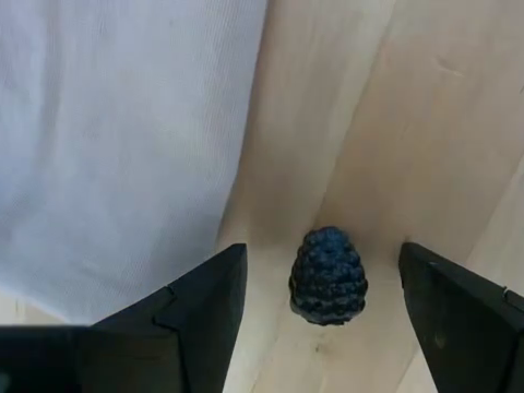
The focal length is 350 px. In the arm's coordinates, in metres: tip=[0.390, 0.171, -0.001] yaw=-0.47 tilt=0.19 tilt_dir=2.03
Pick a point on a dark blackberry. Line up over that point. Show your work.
Dark blackberry: at (326, 276)
Where the gripper would land: (327, 261)
Gap right in the picture: about 0.000 m
Gap up in the picture: about 0.001 m
Picture right, in the arm's axes = (cos(yaw), sin(yaw)) = (cos(-0.47), sin(-0.47)) = (0.892, -0.453)
Picture up, in the arm's axes = (-sin(yaw), cos(yaw)) = (0.453, 0.892)
Move = gap right * picture right + gap up * picture up = 0.000 * (0.892, -0.453) + 0.001 * (0.453, 0.892) = (0.000, 0.001) m
New position = tip + move = (0.390, 0.171) + (0.000, 0.001) = (0.390, 0.172) m
Distance to move = sqrt(0.000^2 + 0.001^2) = 0.001 m
Lined up before the move (within 0.02 m)? 0.001 < 0.02, so yes
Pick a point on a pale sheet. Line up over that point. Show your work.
Pale sheet: at (96, 131)
Where the gripper would land: (327, 261)
Gap right in the picture: about -0.061 m
Gap up in the picture: about 0.041 m
Picture right, in the arm's axes = (cos(yaw), sin(yaw)) = (cos(-0.47), sin(-0.47)) = (0.892, -0.453)
Picture up, in the arm's axes = (-sin(yaw), cos(yaw)) = (0.453, 0.892)
Move = gap right * picture right + gap up * picture up = -0.061 * (0.892, -0.453) + 0.041 * (0.453, 0.892) = (-0.036, 0.064) m
New position = tip + move = (0.390, 0.171) + (-0.036, 0.064) = (0.354, 0.235) m
Distance to move = sqrt((-0.036)^2 + 0.064^2) = 0.073 m
Lined up before the move (within 0.02 m)? 0.073 >= 0.02, so no
